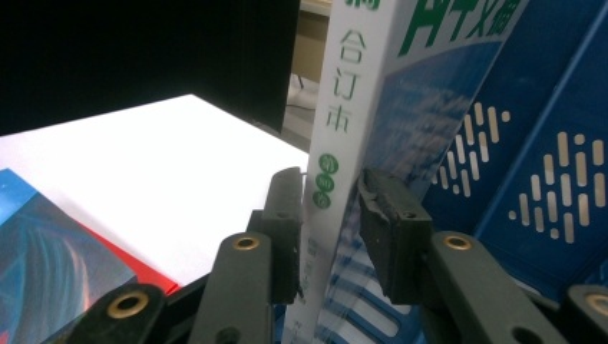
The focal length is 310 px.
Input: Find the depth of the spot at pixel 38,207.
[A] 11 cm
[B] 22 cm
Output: [B]
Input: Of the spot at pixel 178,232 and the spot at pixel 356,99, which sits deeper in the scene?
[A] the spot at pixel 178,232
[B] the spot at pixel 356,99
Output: [A]
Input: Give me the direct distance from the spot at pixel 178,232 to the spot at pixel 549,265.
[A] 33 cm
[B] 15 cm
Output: [A]
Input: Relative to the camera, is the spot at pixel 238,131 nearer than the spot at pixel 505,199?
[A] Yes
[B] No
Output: [B]
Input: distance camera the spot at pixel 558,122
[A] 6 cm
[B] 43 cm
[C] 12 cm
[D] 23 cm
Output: [D]
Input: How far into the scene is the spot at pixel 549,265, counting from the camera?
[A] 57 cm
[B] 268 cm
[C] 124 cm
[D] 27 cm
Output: [D]
